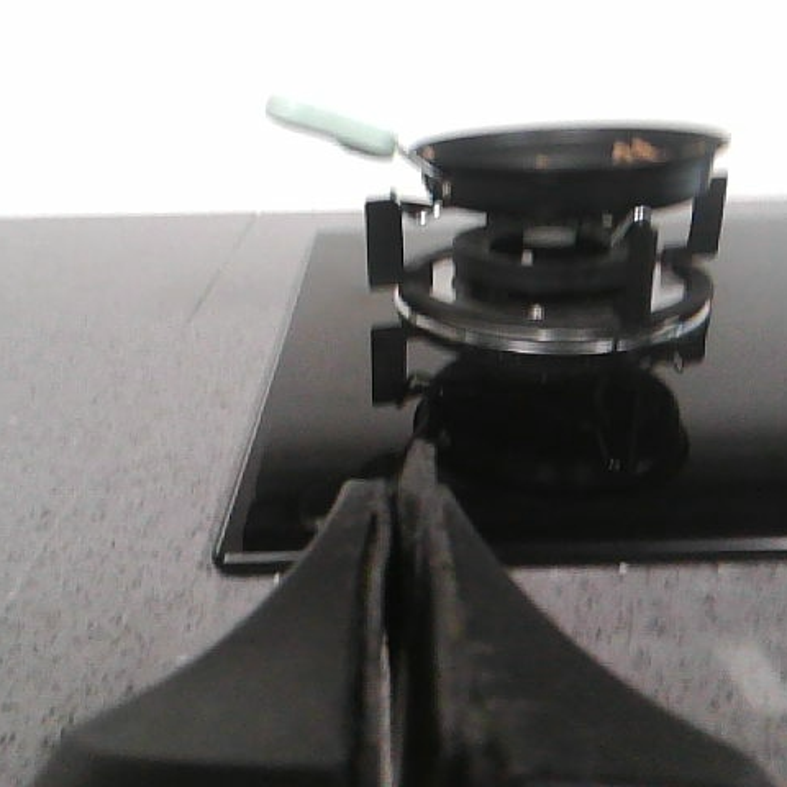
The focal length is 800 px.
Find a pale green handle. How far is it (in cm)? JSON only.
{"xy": [373, 140], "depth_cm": 38.1}
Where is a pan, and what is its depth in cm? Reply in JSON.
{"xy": [602, 179], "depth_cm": 35.8}
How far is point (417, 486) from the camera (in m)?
0.12
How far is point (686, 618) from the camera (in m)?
0.23
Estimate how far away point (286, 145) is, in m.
0.70
